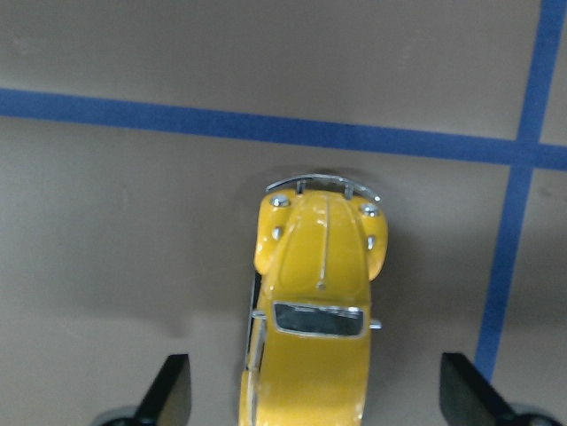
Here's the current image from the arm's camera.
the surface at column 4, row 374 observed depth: 6.8in
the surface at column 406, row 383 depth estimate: 7.3in
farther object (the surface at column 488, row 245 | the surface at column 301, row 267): the surface at column 488, row 245
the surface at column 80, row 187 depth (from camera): 6.4in
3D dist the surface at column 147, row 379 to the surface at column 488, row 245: 6.2in
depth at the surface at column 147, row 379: 7.0in
